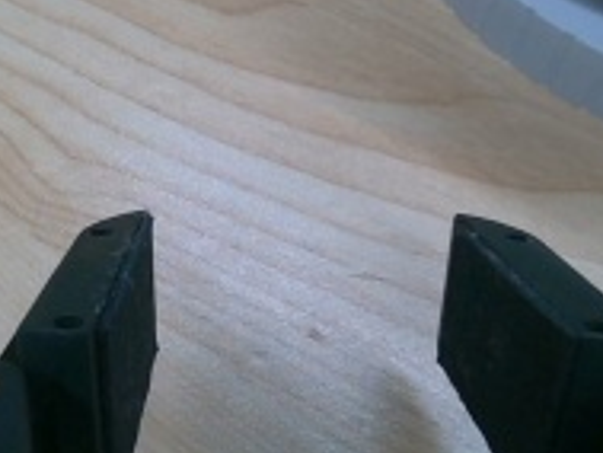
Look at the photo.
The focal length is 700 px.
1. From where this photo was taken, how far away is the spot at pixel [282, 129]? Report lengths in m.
0.149
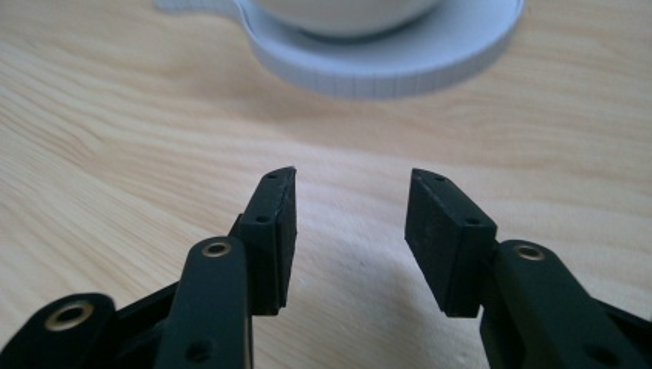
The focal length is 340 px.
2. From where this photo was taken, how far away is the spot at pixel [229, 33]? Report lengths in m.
0.218
